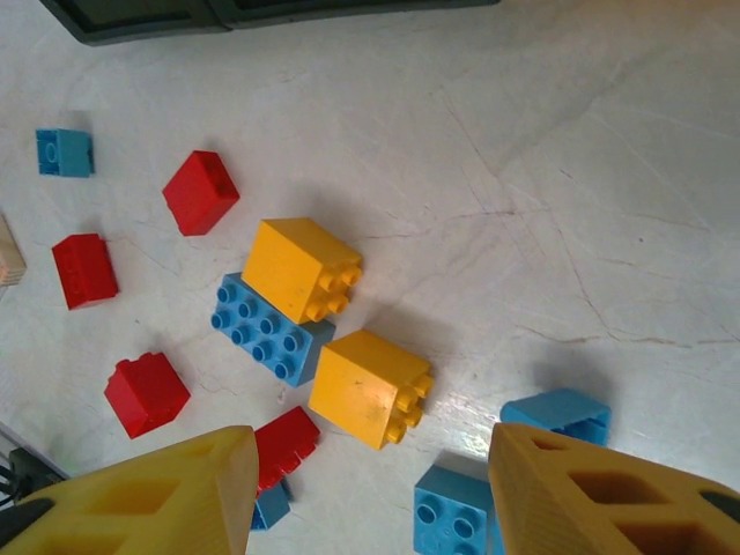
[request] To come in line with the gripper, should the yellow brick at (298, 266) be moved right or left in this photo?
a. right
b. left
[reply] a
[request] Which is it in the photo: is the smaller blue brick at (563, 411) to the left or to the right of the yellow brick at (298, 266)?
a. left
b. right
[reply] b
